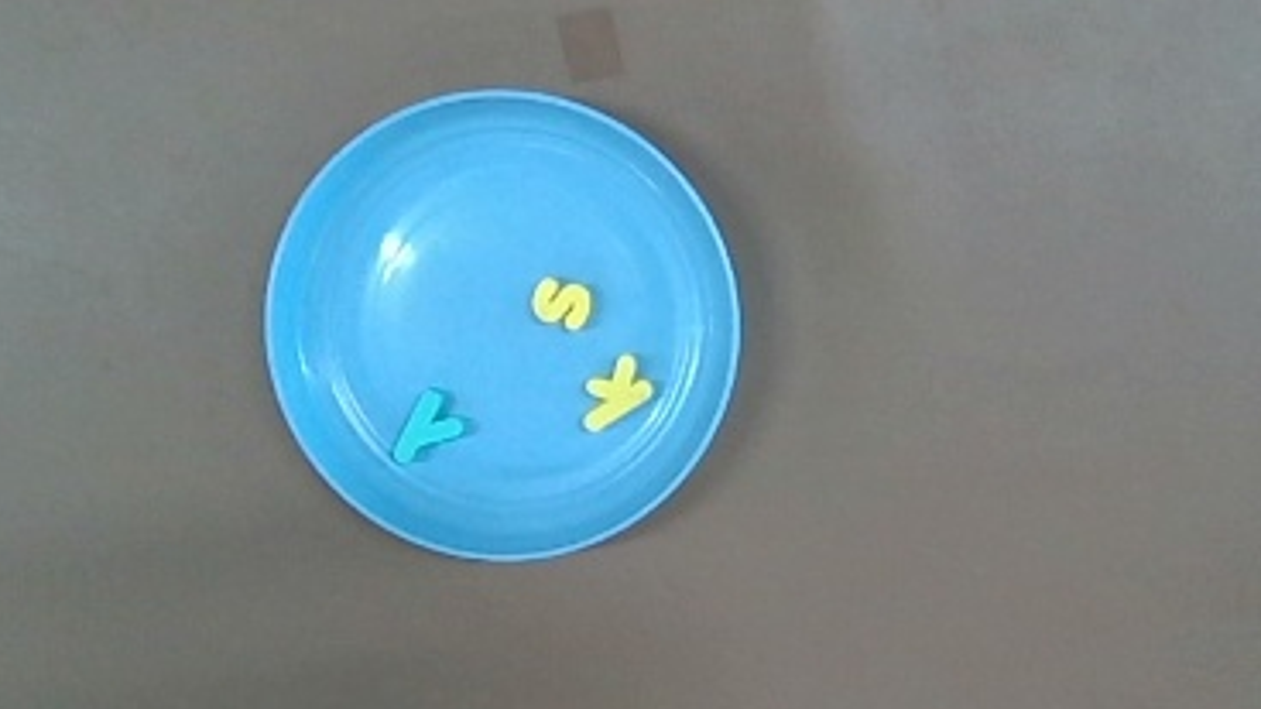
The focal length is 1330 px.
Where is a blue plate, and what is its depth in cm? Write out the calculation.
Position in the image: (436, 402)
Endpoints: (268, 327), (738, 327)
Span in the image = 738 - 268 = 470 px
Physical span: about 19.6 cm
Depth = focal length * physical span / span in the image = 1330 * 19.6 / 470 = 55.5 cm
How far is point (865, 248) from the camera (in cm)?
57.9
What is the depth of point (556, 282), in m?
0.571
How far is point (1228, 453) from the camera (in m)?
0.590
